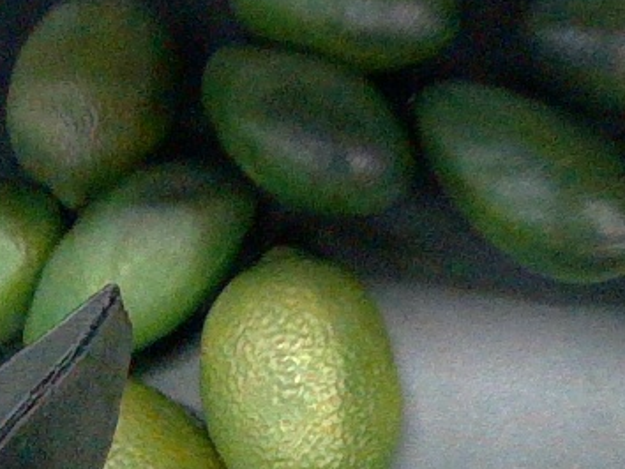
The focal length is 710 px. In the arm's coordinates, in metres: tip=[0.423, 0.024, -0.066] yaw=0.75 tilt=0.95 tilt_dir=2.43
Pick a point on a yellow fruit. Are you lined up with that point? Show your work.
Yellow fruit: at (302, 402)
Going straight down, the gripper lands at: (434, 394)
Error right in the picture ≈ -0.037 m
Error up in the picture ≈ -0.006 m
Picture right, in the arm's axes = (cos(yaw), sin(yaw)) = (cos(0.75), sin(0.75)) = (0.732, 0.682)
Picture up, in the arm's axes = (-sin(yaw), cos(yaw)) = (-0.682, 0.732)
Move = error right · picture right + error up · picture up = -0.037 · (0.732, 0.682) + (-0.006) · (-0.682, 0.732) = (-0.023, -0.030) m
New position = tip + move = (0.423, 0.024) + (-0.023, -0.030) = (0.400, -0.006) m
Distance to move = √((-0.023)² + (-0.030)²) = 0.038 m
Lined up (within 0.02 m)? 0.038 ≥ 0.02, so no
